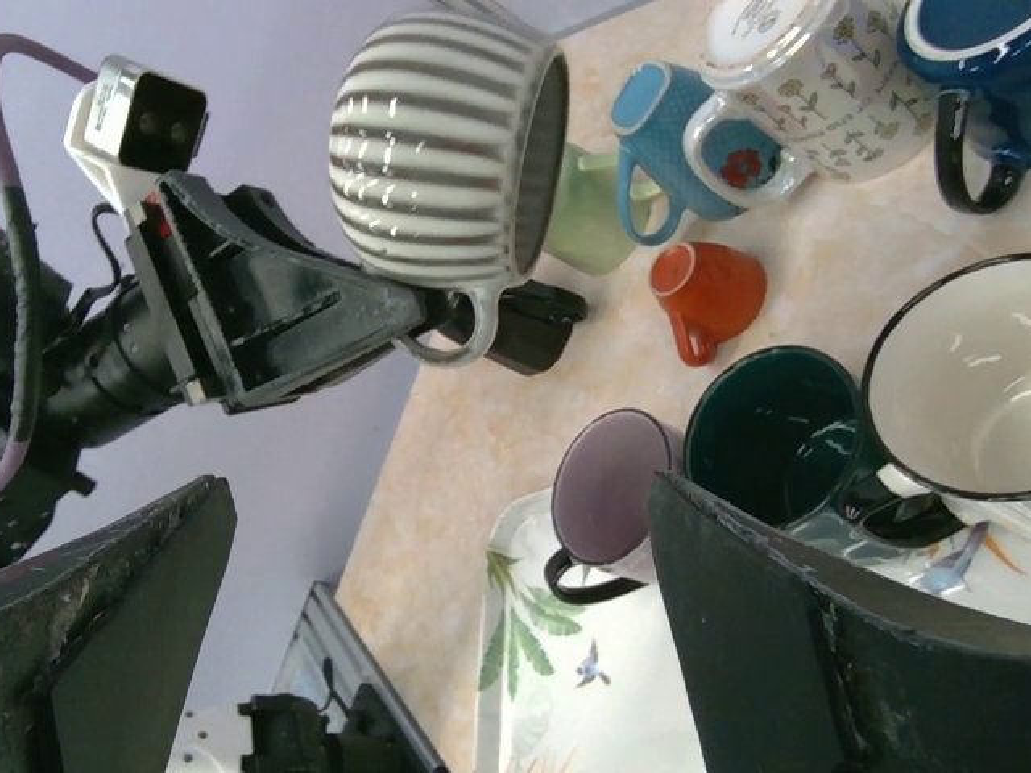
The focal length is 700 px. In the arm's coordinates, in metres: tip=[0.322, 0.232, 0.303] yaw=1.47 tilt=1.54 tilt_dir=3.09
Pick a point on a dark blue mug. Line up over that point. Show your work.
Dark blue mug: pixel (1028, 60)
Going straight down, the gripper lands at: (1004, 684)
Error right in the picture: about 0.129 m
Error up in the picture: about 0.203 m
Picture right, in the arm's axes = (cos(yaw), sin(yaw)) = (cos(1.47), sin(1.47)) = (0.101, 0.995)
Picture up, in the arm's axes = (-sin(yaw), cos(yaw)) = (-0.995, 0.101)
Move = error right * picture right + error up * picture up = 0.129 * (0.101, 0.995) + 0.203 * (-0.995, 0.101) = (-0.189, 0.149) m
New position = tip + move = (0.322, 0.232) + (-0.189, 0.149) = (0.133, 0.381) m
Length of the move = sqrt((-0.189)^2 + 0.149^2) = 0.241 m
Already lined up (within 0.02 m)? 0.241 >= 0.02, so no
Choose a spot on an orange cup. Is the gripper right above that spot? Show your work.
Orange cup: pixel (706, 274)
Going straight down, the gripper lands at: (1004, 684)
Error right in the picture: about -0.046 m
Error up in the picture: about 0.246 m
Picture right, in the arm's axes = (cos(yaw), sin(yaw)) = (cos(1.47), sin(1.47)) = (0.101, 0.995)
Picture up, in the arm's axes = (-sin(yaw), cos(yaw)) = (-0.995, 0.101)
Move = error right * picture right + error up * picture up = -0.046 * (0.101, 0.995) + 0.246 * (-0.995, 0.101) = (-0.249, -0.021) m
New position = tip + move = (0.322, 0.232) + (-0.249, -0.021) = (0.073, 0.211) m
Length of the move = sqrt((-0.249)^2 + (-0.021)^2) = 0.250 m
Lined up (within 0.02 m)? 0.250 >= 0.02, so no
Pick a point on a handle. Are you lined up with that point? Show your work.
Handle: pixel (952, 103)
Going straight down, the gripper lands at: (1004, 684)
Error right in the picture: about 0.102 m, ignoring height (the point only appears left of the landing spot because of the viewpoint)
Error up in the picture: about 0.212 m
Picture right, in the arm's axes = (cos(yaw), sin(yaw)) = (cos(1.47), sin(1.47)) = (0.101, 0.995)
Picture up, in the arm's axes = (-sin(yaw), cos(yaw)) = (-0.995, 0.101)
Move = error right * picture right + error up * picture up = 0.102 * (0.101, 0.995) + 0.212 * (-0.995, 0.101) = (-0.201, 0.123) m
New position = tip + move = (0.322, 0.232) + (-0.201, 0.123) = (0.121, 0.355) m
Length of the move = sqrt((-0.201)^2 + 0.123^2) = 0.236 m
Lined up (within 0.02 m)? 0.236 >= 0.02, so no
